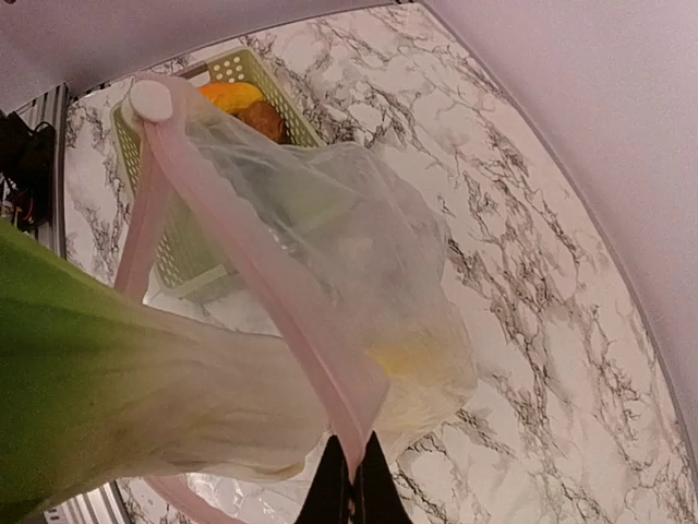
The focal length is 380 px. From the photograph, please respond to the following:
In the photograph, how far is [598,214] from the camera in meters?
0.464

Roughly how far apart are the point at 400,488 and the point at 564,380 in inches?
9.11

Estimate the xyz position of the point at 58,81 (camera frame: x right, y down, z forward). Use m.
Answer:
(-0.546, -0.343, 0.530)

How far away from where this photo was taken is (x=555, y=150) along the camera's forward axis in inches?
19.84

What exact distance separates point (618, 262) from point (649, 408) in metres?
0.215

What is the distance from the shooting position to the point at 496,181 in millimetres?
475

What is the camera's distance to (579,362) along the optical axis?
0.390m

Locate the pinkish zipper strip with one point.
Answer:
(256, 268)

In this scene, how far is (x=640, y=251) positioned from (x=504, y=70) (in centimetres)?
36.7

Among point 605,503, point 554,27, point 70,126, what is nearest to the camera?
point 605,503

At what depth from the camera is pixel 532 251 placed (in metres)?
0.440

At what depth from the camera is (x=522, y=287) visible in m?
0.423

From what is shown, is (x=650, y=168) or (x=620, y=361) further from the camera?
(x=620, y=361)

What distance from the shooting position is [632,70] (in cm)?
32.8

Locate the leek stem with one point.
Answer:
(164, 404)

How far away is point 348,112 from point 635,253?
18.18 inches

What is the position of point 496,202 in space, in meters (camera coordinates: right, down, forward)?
(0.206, -0.074, 0.463)

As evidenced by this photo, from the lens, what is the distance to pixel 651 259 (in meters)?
0.396

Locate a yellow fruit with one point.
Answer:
[399,358]

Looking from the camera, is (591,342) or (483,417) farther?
(591,342)
